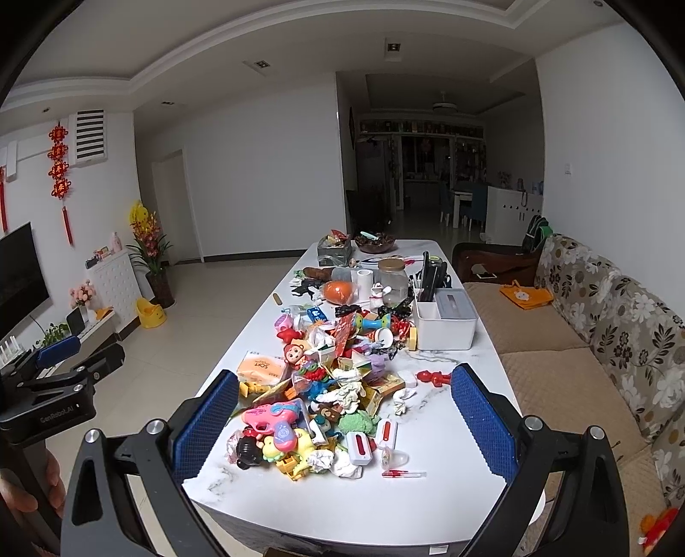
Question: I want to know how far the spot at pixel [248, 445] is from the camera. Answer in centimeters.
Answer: Depth: 41.5 cm.

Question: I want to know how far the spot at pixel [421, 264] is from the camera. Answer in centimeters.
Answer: Depth: 123.0 cm.

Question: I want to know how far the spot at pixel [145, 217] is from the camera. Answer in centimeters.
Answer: Depth: 224.2 cm.

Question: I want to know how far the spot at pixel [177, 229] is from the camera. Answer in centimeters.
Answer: Depth: 372.6 cm.

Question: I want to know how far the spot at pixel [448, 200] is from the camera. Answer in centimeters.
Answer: Depth: 525.8 cm.

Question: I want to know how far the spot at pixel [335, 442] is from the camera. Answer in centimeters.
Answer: Depth: 44.0 cm.

